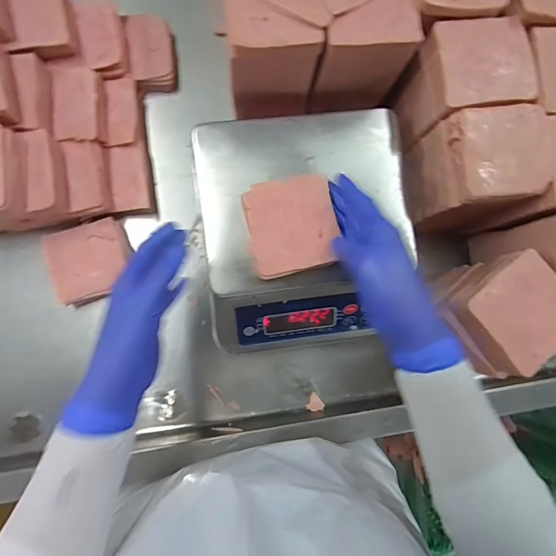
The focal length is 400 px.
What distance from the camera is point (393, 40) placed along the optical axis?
39.0 cm

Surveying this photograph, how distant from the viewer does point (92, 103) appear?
48.9 centimetres

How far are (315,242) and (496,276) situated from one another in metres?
0.17

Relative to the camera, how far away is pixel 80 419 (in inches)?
12.28

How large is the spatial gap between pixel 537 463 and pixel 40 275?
1065mm

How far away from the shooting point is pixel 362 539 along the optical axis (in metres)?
0.28

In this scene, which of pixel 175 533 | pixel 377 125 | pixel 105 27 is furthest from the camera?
pixel 105 27

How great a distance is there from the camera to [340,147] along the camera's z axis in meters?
0.44

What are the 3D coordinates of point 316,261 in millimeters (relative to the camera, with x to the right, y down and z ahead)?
(38, -16, 395)

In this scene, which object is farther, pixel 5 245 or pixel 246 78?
pixel 5 245

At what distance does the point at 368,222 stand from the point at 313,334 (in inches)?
6.94

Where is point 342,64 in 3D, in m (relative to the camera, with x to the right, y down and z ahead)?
(0.068, -0.223, 0.421)

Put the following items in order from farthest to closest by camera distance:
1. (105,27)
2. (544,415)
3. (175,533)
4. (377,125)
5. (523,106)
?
(544,415), (105,27), (377,125), (523,106), (175,533)

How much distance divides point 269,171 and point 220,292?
141mm

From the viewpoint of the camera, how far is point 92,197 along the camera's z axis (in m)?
0.49

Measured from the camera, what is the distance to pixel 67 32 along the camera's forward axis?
1.548 feet

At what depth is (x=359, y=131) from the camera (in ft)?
1.46

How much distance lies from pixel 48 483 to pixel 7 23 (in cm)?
47.8

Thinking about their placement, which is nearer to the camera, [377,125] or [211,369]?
[377,125]

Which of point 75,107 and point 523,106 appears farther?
point 75,107

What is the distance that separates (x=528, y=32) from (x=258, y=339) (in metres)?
0.43

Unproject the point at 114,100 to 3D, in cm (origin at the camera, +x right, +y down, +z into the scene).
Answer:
(-20.9, -22.8, 51.7)

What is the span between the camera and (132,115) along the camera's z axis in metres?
0.52
